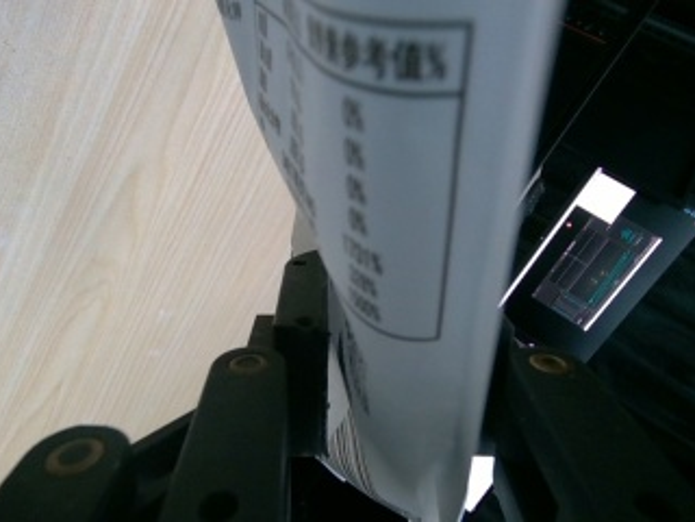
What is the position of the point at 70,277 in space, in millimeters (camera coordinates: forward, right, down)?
(256, -154, 9)

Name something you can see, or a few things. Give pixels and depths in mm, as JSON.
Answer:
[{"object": "pouch", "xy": [392, 218], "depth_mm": 54}]

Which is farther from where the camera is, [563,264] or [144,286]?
[563,264]

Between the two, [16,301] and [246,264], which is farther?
[246,264]

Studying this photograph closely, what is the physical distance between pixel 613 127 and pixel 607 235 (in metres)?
0.310

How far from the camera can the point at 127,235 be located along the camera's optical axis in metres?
0.275

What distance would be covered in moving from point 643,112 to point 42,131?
1524mm

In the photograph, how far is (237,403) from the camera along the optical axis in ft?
0.207

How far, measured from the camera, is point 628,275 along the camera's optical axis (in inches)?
53.23

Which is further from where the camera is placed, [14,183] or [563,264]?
[563,264]

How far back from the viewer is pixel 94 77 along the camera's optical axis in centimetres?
20.0

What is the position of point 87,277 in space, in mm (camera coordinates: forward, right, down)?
(267, -151, 9)

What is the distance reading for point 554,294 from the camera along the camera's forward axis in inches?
59.81

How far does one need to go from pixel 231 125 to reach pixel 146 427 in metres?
0.320

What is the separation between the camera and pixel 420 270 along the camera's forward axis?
0.057 m

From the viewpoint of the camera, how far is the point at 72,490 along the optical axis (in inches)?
2.01

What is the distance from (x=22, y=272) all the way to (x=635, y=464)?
260mm

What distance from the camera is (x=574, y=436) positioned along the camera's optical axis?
60mm
